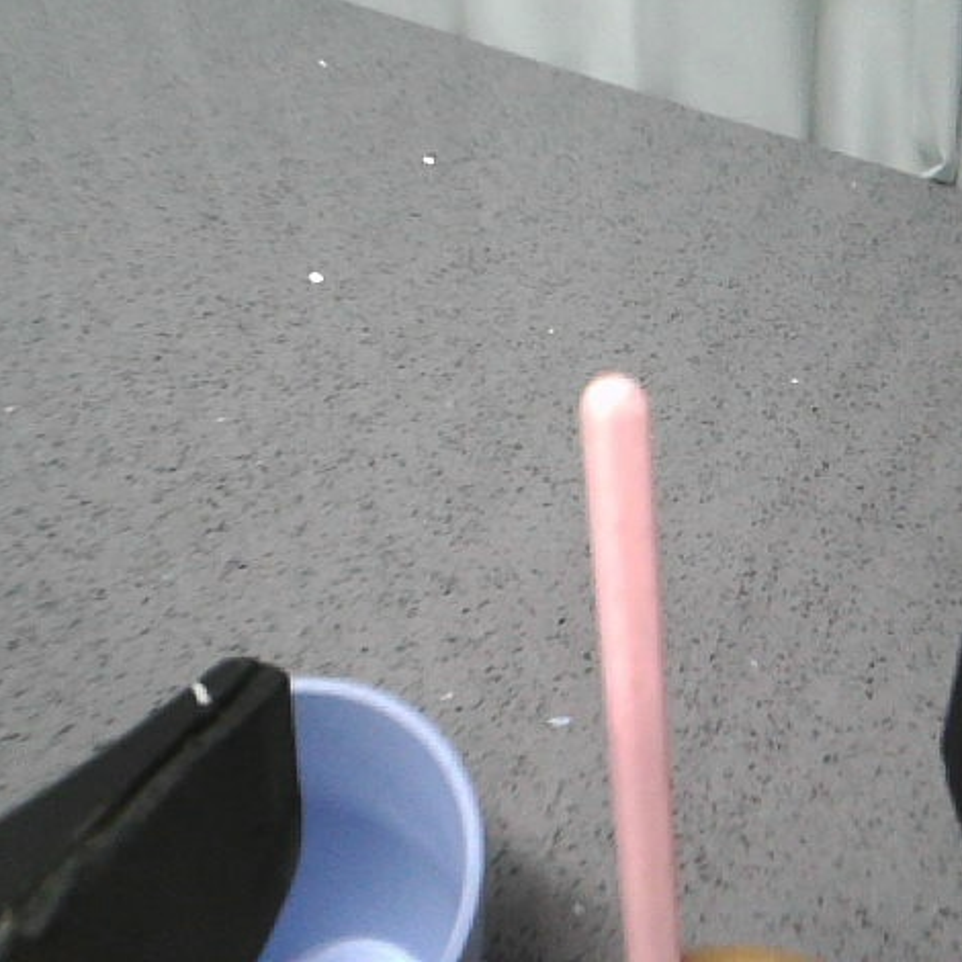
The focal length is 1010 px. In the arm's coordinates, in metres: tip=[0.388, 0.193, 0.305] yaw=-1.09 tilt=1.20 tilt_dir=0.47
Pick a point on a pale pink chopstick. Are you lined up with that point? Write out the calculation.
Pale pink chopstick: pixel (613, 408)
Going straight down, the gripper lands at: (616, 876)
Error right in the image ~ 0.000 m
Error up in the image ~ 0.027 m
Image right, in the arm's axes = (cos(yaw), sin(yaw)) = (cos(-1.09), sin(-1.09)) = (0.462, -0.887)
Image up, in the arm's axes = (-sin(yaw), cos(yaw)) = (0.887, 0.462)
Move = error right * image right + error up * image up = 0.000 * (0.462, -0.887) + 0.027 * (0.887, 0.462) = (0.024, 0.012) m
Target = tip + move = (0.388, 0.193) + (0.024, 0.012) = (0.412, 0.205) m
Distance to move = sqrt(0.024**2 + 0.012**2) = 0.027 m
Lined up (within 0.02 m)? 0.027 >= 0.02, so no
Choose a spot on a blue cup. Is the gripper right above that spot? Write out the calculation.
Blue cup: pixel (389, 868)
Going straight down, the gripper lands at: (616, 876)
Error right in the image ~ -0.051 m
Error up in the image ~ 0.049 m
Image right, in the arm's axes = (cos(yaw), sin(yaw)) = (cos(-1.09), sin(-1.09)) = (0.462, -0.887)
Image up, in the arm's axes = (-sin(yaw), cos(yaw)) = (0.887, 0.462)
Move = error right * image right + error up * image up = -0.051 * (0.462, -0.887) + 0.049 * (0.887, 0.462) = (0.020, 0.068) m
Target = tip + move = (0.388, 0.193) + (0.020, 0.068) = (0.408, 0.261) m
Distance to move = sqrt(0.020**2 + 0.068**2) = 0.071 m
Lined up (within 0.02 m)? 0.071 >= 0.02, so no
